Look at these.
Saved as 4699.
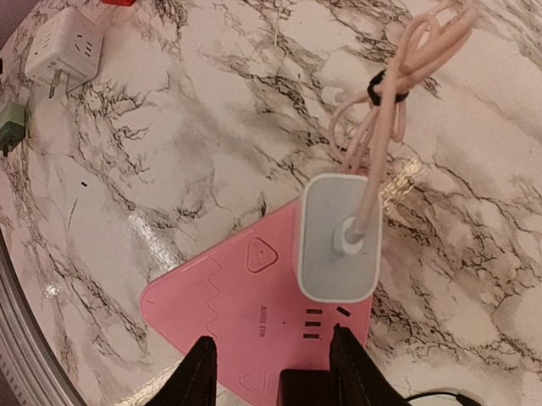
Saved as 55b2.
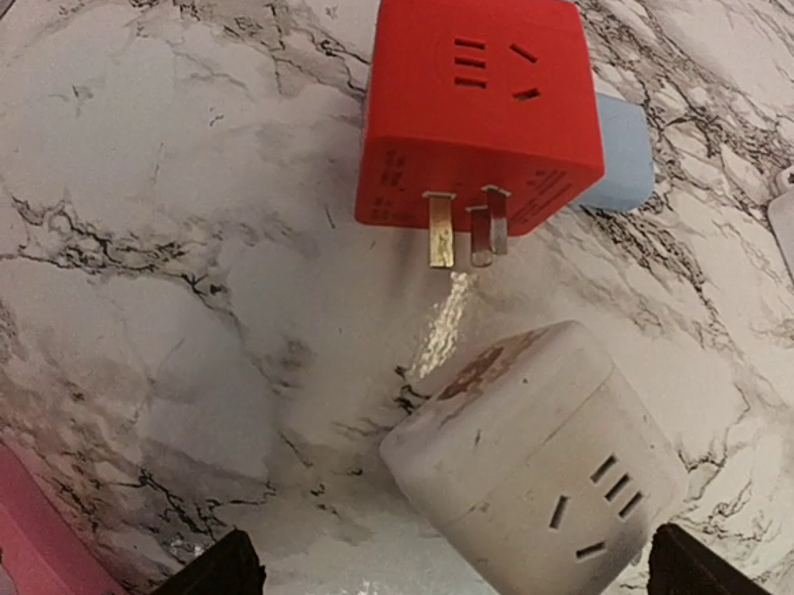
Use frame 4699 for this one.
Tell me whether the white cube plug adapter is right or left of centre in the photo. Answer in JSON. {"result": "left"}
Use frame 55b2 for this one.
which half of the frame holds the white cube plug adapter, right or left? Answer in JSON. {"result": "right"}
